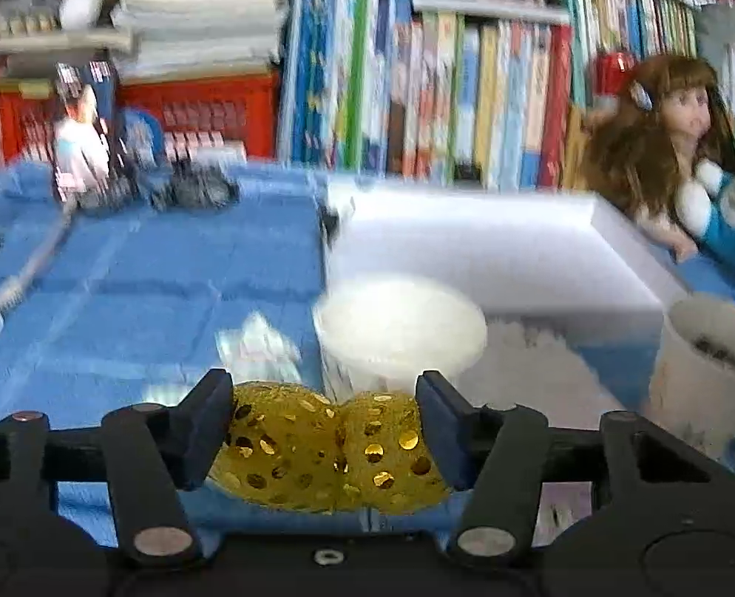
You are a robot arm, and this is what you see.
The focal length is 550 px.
From the viewpoint of this photo, point (x=171, y=153) is 61.9 cm away.
In camera coordinates, point (x=697, y=88) has a depth of 52.9 cm.
As for point (x=513, y=327) and point (x=676, y=237), the farther away is point (x=676, y=237).
The z-distance from the camera to point (x=12, y=335) is 33.7 cm.
From where the picture was taken, point (x=317, y=86) is about 61.3 cm away.
